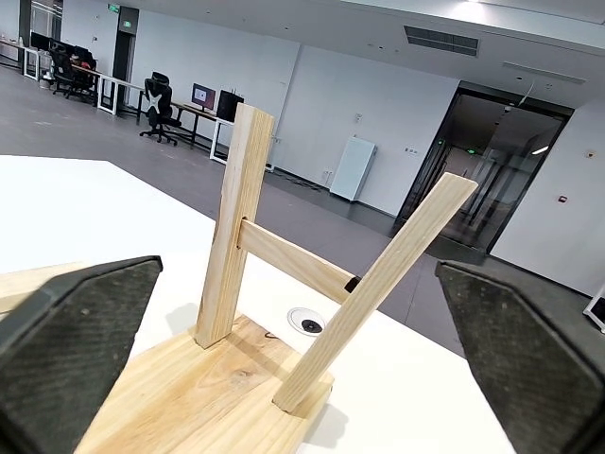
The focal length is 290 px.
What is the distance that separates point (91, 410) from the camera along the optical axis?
0.204 feet

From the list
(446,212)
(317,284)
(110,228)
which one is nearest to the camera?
(446,212)

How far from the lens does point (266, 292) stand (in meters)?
0.418

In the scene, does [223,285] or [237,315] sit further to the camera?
[237,315]

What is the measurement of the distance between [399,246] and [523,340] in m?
0.128

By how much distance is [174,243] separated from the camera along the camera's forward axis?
46.4cm

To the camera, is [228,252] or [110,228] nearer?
[228,252]

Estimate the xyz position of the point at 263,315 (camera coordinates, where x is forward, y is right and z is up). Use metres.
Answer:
(0.369, -0.049, -0.092)

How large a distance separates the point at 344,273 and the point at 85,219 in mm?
433

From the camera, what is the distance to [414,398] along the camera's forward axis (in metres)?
0.323

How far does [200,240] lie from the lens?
0.506 metres

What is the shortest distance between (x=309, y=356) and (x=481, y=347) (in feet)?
0.534

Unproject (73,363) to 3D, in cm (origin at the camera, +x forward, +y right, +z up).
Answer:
(5.7, -4.6, -2.4)

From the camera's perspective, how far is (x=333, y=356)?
214 millimetres

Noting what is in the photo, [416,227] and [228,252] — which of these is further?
[228,252]

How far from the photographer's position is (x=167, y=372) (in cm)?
22.5

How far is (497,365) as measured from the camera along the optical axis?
0.227 feet

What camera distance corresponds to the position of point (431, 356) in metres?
0.412

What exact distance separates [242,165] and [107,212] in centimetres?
38.1

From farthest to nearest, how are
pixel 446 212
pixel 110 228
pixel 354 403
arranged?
pixel 110 228, pixel 354 403, pixel 446 212

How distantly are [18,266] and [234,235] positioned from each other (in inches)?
9.82

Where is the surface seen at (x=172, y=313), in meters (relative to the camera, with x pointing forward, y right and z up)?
(0.315, -0.141, -0.076)

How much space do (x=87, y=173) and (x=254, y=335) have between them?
1.900 ft
